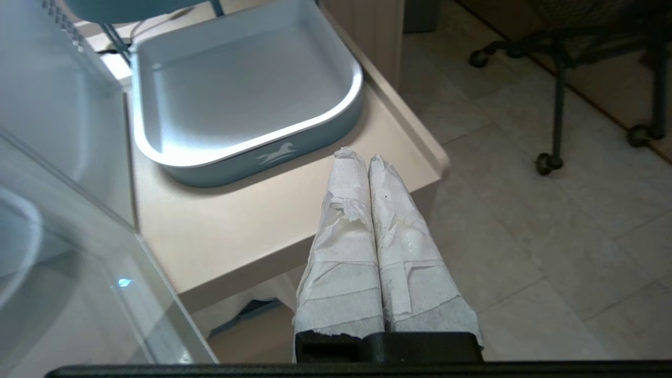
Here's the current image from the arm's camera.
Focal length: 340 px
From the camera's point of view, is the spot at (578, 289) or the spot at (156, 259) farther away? the spot at (578, 289)
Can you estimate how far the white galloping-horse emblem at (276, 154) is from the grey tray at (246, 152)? approximately 1.8 inches
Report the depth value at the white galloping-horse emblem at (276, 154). approximately 19.3 inches
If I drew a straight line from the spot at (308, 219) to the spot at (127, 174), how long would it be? approximately 11.4 inches
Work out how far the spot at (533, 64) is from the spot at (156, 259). approximately 83.5 inches
